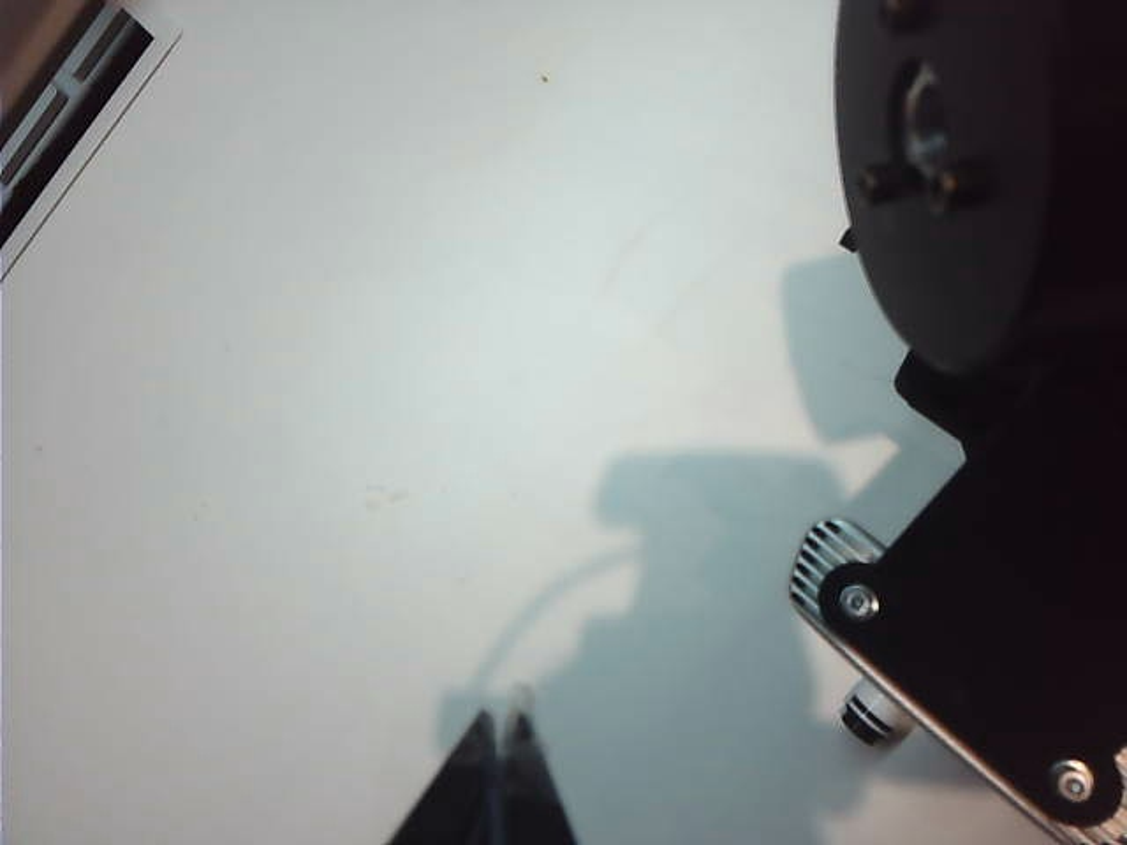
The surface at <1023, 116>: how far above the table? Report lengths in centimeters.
roughly 20.0 cm
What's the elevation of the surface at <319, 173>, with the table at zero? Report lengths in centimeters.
roughly 0.0 cm
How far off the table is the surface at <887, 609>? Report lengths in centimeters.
roughly 13.1 cm
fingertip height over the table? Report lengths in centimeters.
roughly 20.8 cm
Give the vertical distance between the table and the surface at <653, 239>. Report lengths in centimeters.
roughly 0.0 cm
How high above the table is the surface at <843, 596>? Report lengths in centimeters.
roughly 12.9 cm
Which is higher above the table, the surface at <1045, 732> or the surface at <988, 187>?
the surface at <988, 187>
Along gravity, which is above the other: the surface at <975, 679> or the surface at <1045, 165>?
the surface at <1045, 165>
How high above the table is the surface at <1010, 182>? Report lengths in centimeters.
roughly 19.4 cm
